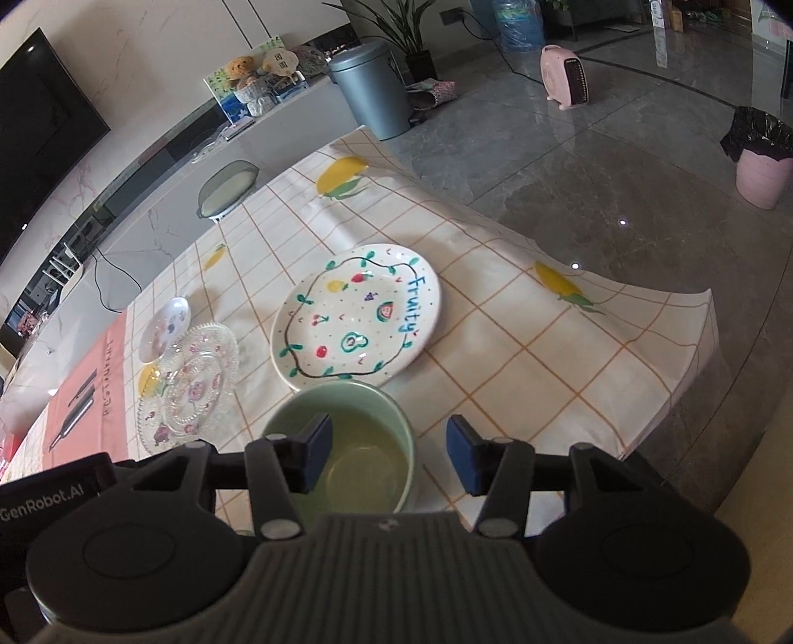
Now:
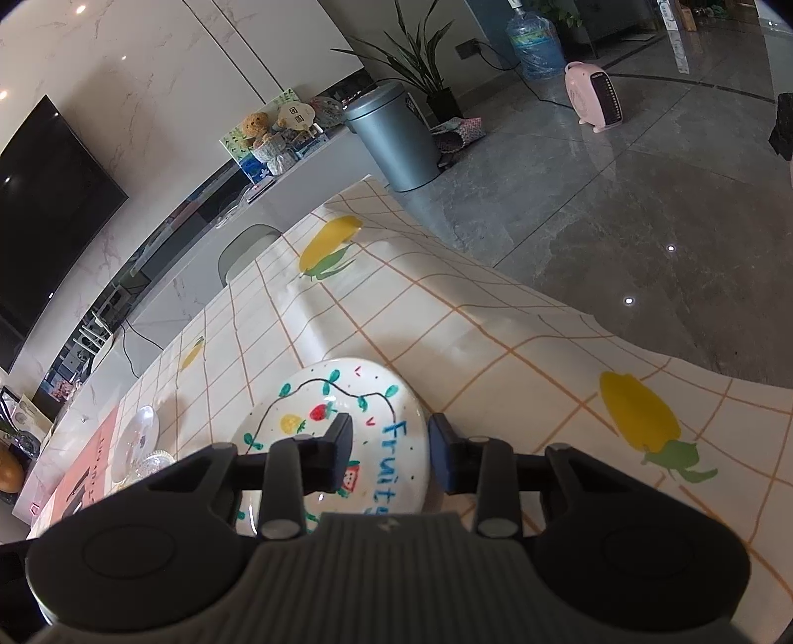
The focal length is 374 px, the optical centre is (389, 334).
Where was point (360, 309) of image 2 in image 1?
[377, 218]
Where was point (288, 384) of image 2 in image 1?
[332, 261]
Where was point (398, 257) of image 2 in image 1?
[402, 188]
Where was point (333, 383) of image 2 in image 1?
[370, 259]
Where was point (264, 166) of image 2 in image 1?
[244, 107]
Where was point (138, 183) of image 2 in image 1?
[120, 117]
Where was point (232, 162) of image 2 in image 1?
[212, 101]
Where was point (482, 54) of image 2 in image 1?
[465, 22]
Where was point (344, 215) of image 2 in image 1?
[349, 155]
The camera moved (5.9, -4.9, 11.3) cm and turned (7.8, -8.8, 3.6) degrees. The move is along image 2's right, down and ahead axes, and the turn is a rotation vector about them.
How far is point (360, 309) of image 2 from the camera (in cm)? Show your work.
Match in image 1: (377, 218)
Lens distortion: small
With the camera's turn undone = (377, 218) rotated by (-7.8, 8.8, -3.6) degrees = (429, 271)
Shift in x = 429 − 360 = 69 px
Pixels from centre = 429 − 389 = 40 px
Depth = (focal length × move right − pixels from centre × move ahead) / shift = (374 × 5.9 − 40 × 11.3) / 69 = (2206.6 − 452) / 69 = 1754.6 / 69 = 25.4 cm
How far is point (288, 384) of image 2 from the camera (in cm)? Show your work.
Match in image 1: (332, 261)
Lens distortion: small
With the camera's turn undone = (332, 261) rotated by (-7.8, 8.8, -3.6) degrees = (388, 315)
Shift in x = 388 − 288 = 100 px
Pixels from centre = 388 − 389 = -1 px
Depth = (focal length × move right − pixels from centre × move ahead) / shift = (374 × 5.9 − (-1) × 11.3) / 100 = (2206.6 − (-11.3)) / 100 = 2217.9 / 100 = 22.2 cm
